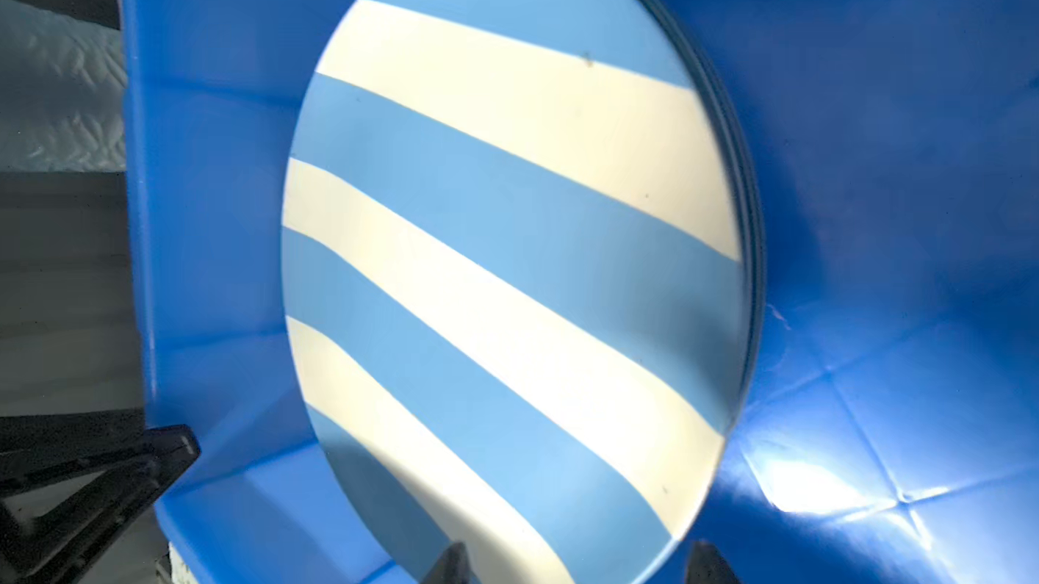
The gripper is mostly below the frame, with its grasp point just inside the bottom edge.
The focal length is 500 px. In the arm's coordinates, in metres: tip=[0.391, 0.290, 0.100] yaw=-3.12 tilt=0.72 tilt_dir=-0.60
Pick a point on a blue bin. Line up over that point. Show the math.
Blue bin: at (1007, 516)
Spot straight below the gripper: (658, 496)
Offset right in the image ≈ 0.071 m
Offset up in the image ≈ -0.004 m
Image right, in the arm's axes = (cos(yaw), sin(yaw)) = (cos(-3.12), sin(-3.12)) = (-1.000, -0.022)
Image up, in the arm's axes = (-sin(yaw), cos(yaw)) = (0.022, -1.000)
Move = offset right × image right + offset up × image up = 0.071 × (-1.000, -0.022) + (-0.004) × (0.022, -1.000) = (-0.071, 0.002) m
Goal = tip + move = (0.391, 0.290) + (-0.071, 0.002) = (0.320, 0.292) m
Distance to move = √((-0.071)² + 0.002²) = 0.071 m
Lined up before the move (within 0.02 m)? 0.071 ≥ 0.02, so no
